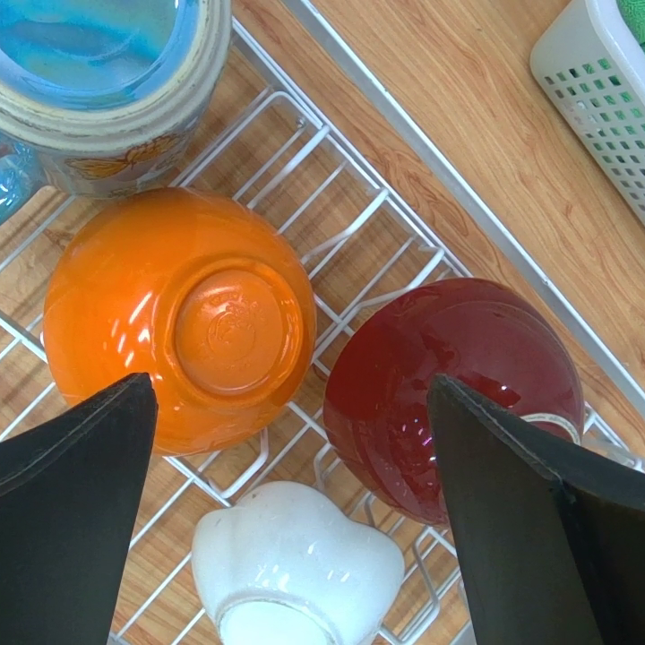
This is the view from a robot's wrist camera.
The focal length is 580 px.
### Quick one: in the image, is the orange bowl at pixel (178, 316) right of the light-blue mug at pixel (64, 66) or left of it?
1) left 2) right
2)

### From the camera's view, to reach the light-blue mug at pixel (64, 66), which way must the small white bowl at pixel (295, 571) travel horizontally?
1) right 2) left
2)

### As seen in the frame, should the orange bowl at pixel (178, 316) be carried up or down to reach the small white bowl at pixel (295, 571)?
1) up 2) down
2)

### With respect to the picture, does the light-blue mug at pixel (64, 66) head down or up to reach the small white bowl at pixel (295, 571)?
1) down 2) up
1)

